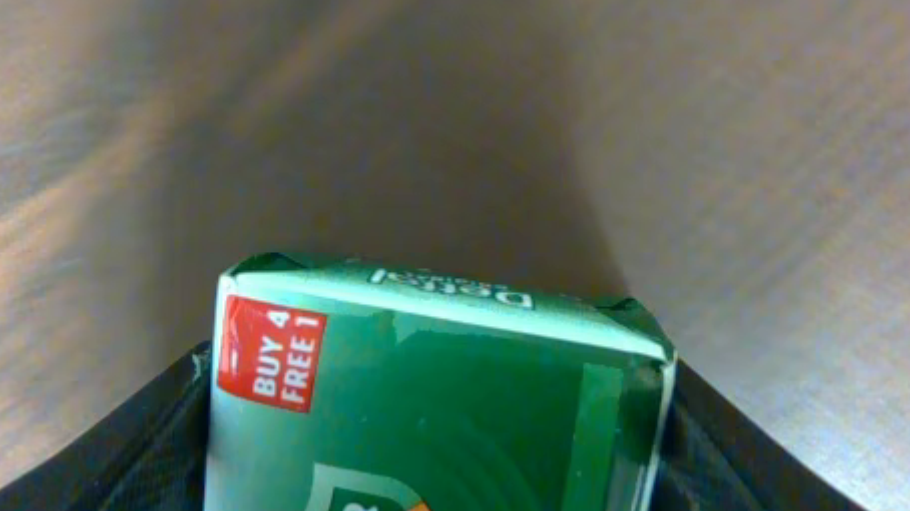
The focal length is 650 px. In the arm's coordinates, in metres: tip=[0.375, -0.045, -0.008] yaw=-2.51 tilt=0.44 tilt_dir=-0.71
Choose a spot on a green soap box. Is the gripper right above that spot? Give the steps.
Green soap box: at (441, 403)
Going straight down, the gripper lands at: (423, 400)
Error right in the picture ≈ 0.004 m
Error up in the picture ≈ 0.007 m
Picture right, in the arm's axes = (cos(yaw), sin(yaw)) = (cos(-2.51), sin(-2.51)) = (-0.807, -0.590)
Picture up, in the arm's axes = (-sin(yaw), cos(yaw)) = (0.590, -0.807)
Move = error right * picture right + error up * picture up = 0.004 * (-0.807, -0.590) + 0.007 * (0.590, -0.807) = (0.001, -0.008) m
Target = tip + move = (0.375, -0.045) + (0.001, -0.008) = (0.376, -0.053) m
Distance to move = sqrt(0.001^2 + (-0.008)^2) = 0.008 m
Lined up (within 0.02 m)? 0.008 < 0.02, so yes
